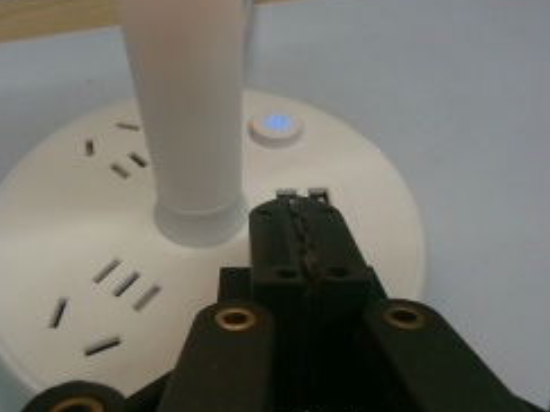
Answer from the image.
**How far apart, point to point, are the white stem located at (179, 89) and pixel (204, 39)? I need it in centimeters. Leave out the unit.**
1.1

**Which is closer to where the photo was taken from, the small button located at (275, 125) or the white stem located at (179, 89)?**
white stem

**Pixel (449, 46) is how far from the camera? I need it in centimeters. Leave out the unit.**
25.2

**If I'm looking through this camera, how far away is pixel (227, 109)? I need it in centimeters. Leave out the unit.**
10.0

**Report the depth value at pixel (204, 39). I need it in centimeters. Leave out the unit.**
8.6

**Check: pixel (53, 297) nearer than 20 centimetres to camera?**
Yes

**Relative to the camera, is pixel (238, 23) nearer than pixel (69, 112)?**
Yes

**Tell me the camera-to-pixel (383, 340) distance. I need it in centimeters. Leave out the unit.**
6.6

